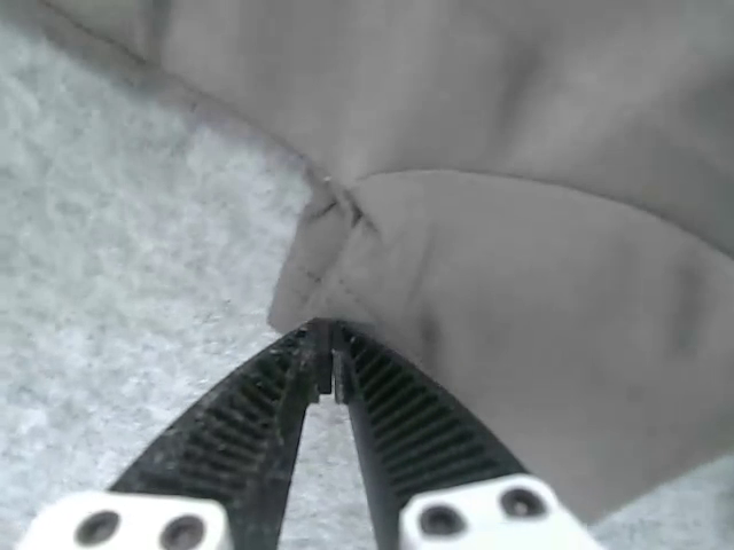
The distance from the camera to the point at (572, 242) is 5 inches.
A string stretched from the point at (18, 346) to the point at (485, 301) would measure 5 inches.
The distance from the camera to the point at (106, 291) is 5 inches.
